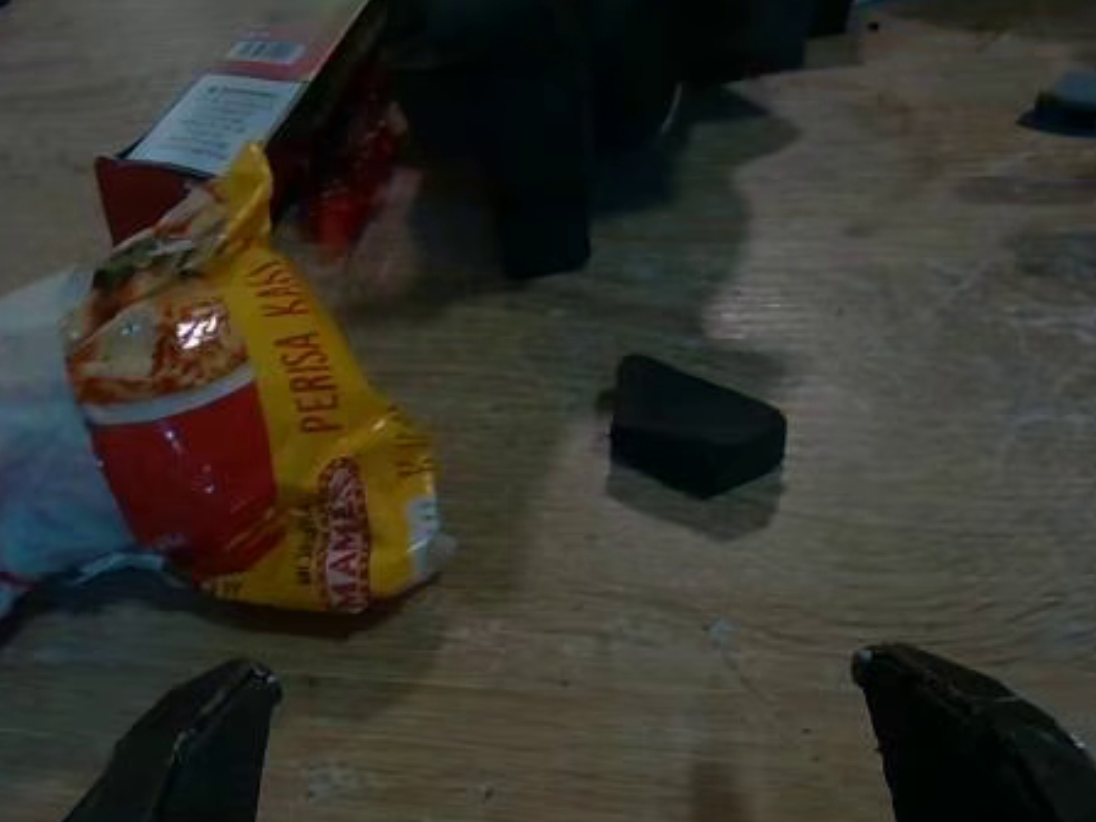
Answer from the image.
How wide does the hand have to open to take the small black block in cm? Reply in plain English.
The width across the small black block works out to 2.0 cm.
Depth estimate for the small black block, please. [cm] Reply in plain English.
The estimated depth of the small black block from the camera is 17.3 cm.
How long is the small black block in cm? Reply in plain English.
A ruler laid along the small black block would read about 3.1 cm.
